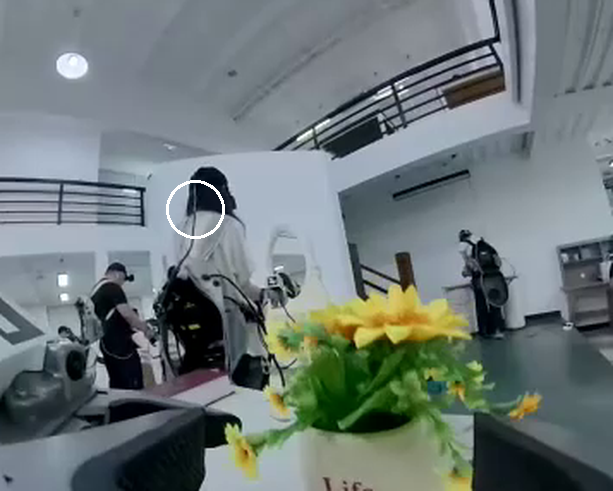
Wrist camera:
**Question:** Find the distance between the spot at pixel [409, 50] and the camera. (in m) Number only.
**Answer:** 5.06

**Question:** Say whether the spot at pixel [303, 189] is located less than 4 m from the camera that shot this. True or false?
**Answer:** true

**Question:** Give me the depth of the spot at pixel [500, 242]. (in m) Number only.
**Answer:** 3.21

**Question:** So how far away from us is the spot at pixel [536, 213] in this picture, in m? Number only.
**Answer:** 2.90

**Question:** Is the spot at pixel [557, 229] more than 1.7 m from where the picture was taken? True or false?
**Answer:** true

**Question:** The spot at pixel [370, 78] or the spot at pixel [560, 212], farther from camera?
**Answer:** spot at pixel [370, 78]

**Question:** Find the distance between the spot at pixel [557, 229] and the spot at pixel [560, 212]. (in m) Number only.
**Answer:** 0.26

